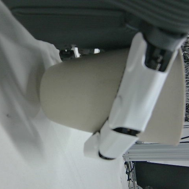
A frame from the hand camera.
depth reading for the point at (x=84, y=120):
0.12 m
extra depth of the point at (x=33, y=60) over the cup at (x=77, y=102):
0.05 m
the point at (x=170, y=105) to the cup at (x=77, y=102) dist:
0.05 m
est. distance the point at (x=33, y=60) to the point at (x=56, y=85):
0.06 m
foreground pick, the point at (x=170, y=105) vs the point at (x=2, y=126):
The point at (x=170, y=105)
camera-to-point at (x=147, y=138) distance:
0.11 m
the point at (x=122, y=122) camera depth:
0.08 m
